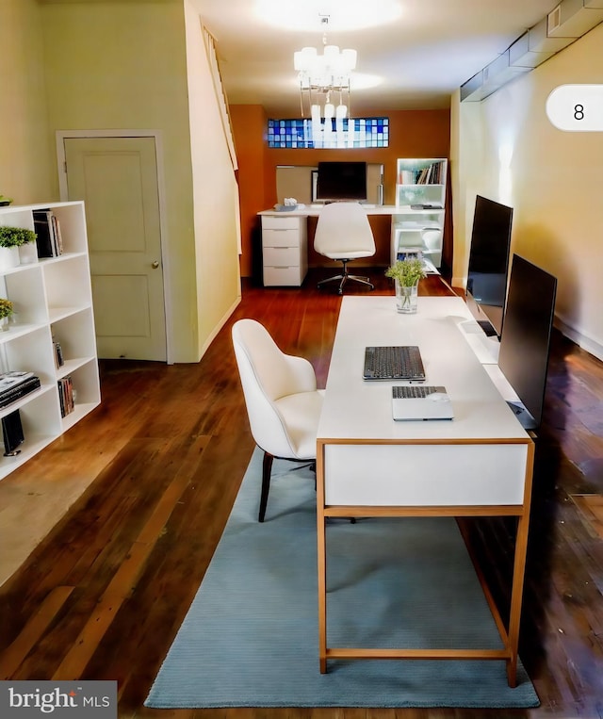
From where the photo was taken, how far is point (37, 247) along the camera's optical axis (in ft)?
12.8

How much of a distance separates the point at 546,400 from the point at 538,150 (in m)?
3.18

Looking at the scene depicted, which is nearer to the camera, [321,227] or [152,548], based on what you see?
[152,548]

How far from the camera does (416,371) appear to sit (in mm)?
2533

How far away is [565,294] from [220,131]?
3.45 meters

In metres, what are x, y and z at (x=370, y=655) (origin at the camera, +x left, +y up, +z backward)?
(-0.20, -0.85, -2.01)

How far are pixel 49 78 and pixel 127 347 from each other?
6.68ft

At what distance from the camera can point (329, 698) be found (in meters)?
1.94

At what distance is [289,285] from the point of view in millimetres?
8797

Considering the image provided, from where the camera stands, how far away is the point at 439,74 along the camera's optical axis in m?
7.53

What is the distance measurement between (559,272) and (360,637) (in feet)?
16.1

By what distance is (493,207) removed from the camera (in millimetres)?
3465

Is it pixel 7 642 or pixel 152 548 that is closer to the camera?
pixel 7 642

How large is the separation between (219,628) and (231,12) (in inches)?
168

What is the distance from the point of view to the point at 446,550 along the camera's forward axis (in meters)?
2.71

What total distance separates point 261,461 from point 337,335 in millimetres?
826

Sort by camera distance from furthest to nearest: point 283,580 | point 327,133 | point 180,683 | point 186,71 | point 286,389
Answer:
point 327,133, point 186,71, point 286,389, point 283,580, point 180,683

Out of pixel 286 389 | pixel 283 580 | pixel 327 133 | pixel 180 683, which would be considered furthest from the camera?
pixel 327 133

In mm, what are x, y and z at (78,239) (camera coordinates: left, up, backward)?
(1368, 735, -4281)

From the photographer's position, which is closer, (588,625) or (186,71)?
(588,625)

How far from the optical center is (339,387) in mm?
2416

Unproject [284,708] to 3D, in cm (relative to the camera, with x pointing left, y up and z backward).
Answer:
(5, -96, -191)

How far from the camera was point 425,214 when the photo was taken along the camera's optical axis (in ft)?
31.1
